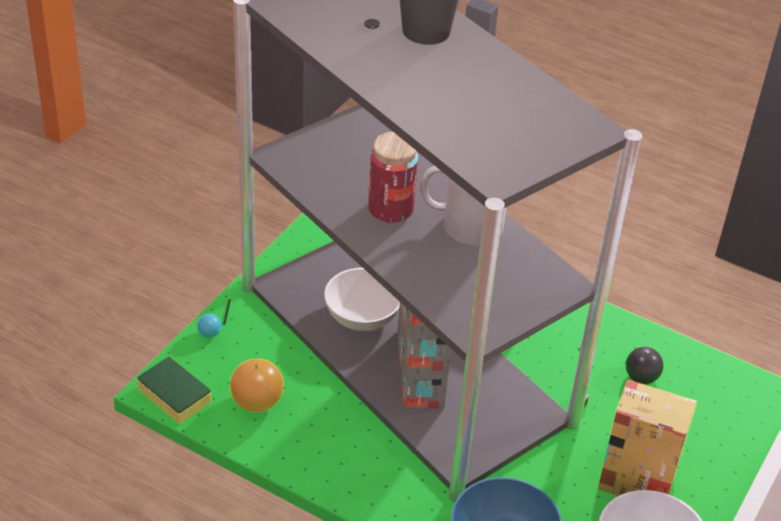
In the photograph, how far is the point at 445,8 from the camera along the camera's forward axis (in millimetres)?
1767

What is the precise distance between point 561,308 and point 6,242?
71.38 inches

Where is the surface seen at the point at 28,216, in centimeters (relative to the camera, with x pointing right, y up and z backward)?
(-85.3, 10.3, -332.9)

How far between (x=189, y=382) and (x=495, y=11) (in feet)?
5.220

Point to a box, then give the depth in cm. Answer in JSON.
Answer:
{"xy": [645, 440], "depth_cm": 186.3}

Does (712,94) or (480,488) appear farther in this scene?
(712,94)

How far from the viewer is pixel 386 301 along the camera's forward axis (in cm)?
217.3

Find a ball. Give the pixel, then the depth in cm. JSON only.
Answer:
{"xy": [644, 365], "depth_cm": 207.3}

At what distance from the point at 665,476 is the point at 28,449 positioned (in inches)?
56.47

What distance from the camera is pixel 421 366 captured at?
6.473 ft

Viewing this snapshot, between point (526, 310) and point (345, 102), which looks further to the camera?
point (345, 102)

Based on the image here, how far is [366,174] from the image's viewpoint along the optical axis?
6.605 feet

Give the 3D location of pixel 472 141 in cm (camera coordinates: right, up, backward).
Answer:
(9.6, 14.1, -166.3)

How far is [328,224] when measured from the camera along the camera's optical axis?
1930 mm

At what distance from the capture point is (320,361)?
2.113 metres

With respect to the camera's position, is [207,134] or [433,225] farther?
[207,134]

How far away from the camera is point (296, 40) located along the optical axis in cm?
179.9

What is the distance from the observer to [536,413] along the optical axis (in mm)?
2039

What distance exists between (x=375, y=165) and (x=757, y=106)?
56.54 inches
